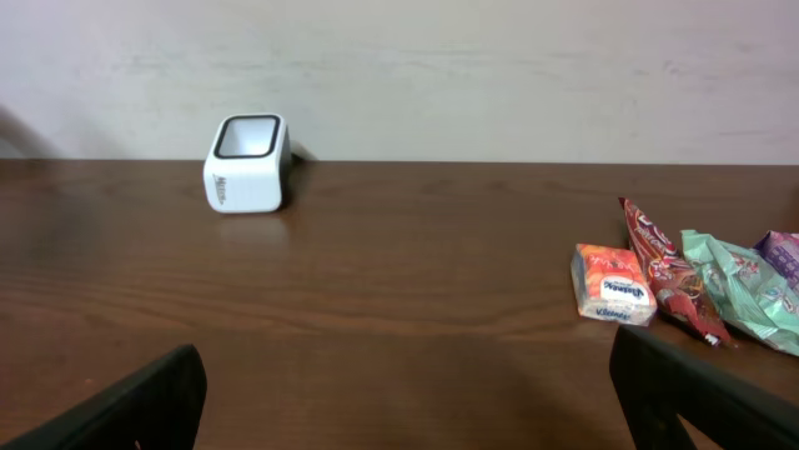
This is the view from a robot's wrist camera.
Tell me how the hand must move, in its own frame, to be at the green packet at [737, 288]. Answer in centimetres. right by 25 centimetres / down by 9 centimetres / forward by 18 centimetres
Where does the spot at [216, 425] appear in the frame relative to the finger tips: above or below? below
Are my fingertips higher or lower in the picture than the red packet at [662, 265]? lower
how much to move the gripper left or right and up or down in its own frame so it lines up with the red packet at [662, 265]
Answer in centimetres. right by 24 centimetres / down by 12 centimetres
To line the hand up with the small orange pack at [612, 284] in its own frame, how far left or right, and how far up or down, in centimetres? right by 17 centimetres / down by 11 centimetres
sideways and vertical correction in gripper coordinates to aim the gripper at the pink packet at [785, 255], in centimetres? right by 31 centimetres / down by 9 centimetres
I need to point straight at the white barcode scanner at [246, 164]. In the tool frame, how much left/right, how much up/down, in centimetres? left by 17 centimetres / down by 6 centimetres
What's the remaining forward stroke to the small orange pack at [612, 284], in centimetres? ~21 centimetres
